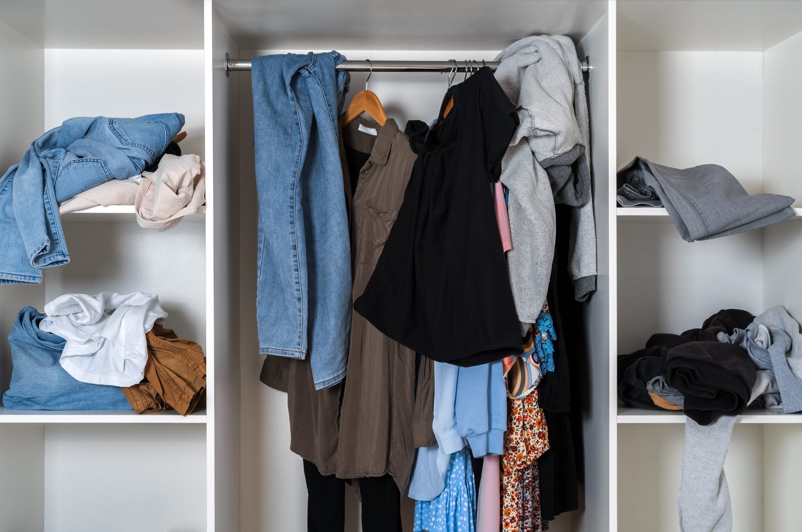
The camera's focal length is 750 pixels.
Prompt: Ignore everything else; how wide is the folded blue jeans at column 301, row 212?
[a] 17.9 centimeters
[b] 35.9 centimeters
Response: a

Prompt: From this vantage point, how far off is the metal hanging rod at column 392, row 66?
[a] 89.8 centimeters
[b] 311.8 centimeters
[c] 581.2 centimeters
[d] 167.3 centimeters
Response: d

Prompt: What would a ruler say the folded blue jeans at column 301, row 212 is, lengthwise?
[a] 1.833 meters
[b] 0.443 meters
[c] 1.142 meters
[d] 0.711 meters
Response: d

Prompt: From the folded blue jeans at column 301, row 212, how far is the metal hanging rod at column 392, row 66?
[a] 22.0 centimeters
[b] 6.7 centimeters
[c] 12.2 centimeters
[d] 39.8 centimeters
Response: d

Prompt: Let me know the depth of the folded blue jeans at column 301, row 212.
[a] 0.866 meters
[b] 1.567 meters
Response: b

